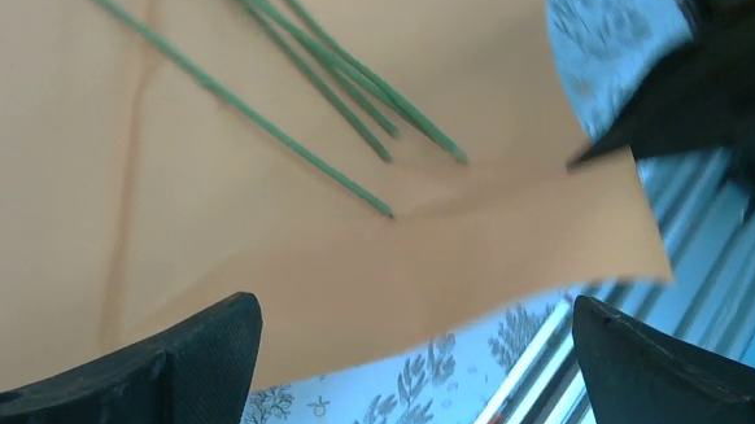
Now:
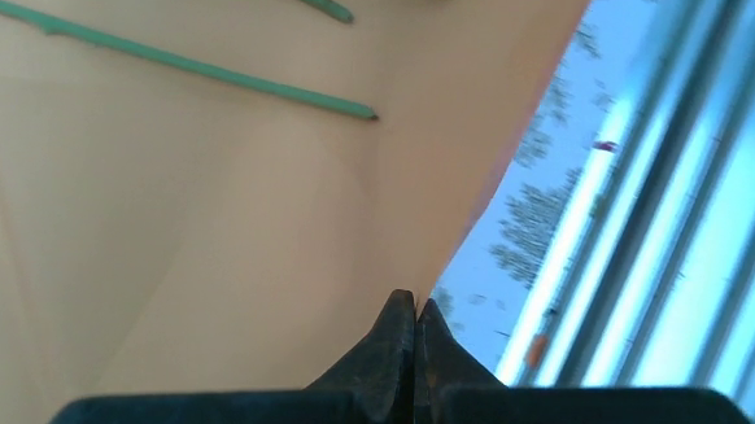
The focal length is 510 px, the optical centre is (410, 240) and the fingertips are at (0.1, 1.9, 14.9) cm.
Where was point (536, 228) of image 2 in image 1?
[519, 336]
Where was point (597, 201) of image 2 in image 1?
[552, 335]
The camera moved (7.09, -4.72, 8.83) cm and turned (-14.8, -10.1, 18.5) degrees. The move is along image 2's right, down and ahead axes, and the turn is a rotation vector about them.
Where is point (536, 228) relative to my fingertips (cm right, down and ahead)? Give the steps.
Same point in image 1: (519, 336)
Lens distortion: small
With the camera's turn undone = (519, 336) rotated by (14.8, 10.1, -18.5) degrees = (621, 150)
Parallax in x = 621 − 536 = 85 px
Pixels from centre = 621 − 410 = 211 px
Depth = (focal length × move right − pixels from centre × move ahead) / parallax = (510 × 7.09 − 211 × 8.83) / 85 = (3615.9 − 1863.13) / 85 = 1752.77 / 85 = 20.6 cm
Right of the camera = (x − centre x) × depth / focal length = (536 − 410) × 20.6 / 510 = 5.1 cm
Down from the camera = (y − centre y) × depth / focal length = (228 − 240) × 20.6 / 510 = -0.5 cm
From the fingertips = (right, down, depth) − fingertips = (5.1, -0.5, 20.6) − (0.1, 1.9, 14.9) = (5.0, -2.4, 5.7) cm
If I closed now, would that point be between the fingertips? no
